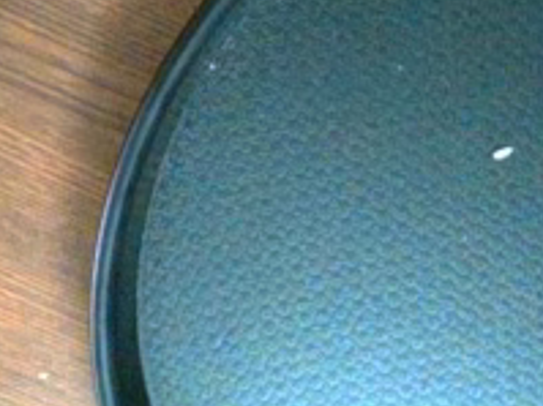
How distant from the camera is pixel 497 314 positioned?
0.35 meters

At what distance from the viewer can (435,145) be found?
0.32m

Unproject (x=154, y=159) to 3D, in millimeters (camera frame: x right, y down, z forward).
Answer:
(-40, -15, 299)

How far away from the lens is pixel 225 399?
0.34 meters

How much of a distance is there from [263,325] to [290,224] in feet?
0.13

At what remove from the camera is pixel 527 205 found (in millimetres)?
334

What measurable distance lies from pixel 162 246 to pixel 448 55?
12.0cm

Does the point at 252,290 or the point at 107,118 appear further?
the point at 252,290

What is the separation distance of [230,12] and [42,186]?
0.09m

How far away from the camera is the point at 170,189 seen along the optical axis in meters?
0.31

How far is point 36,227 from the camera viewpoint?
30.7cm

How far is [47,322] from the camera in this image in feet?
1.05

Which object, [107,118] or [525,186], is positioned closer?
[107,118]

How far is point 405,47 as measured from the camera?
30.6 cm

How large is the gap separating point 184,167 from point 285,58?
0.05 meters

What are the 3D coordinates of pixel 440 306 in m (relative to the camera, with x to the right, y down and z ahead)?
(0.062, 0.038, 0.341)

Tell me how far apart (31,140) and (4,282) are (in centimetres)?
5.3

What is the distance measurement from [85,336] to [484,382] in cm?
15.4

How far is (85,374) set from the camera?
0.33m

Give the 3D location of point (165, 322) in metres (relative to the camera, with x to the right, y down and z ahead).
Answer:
(-0.039, 0.043, 0.324)
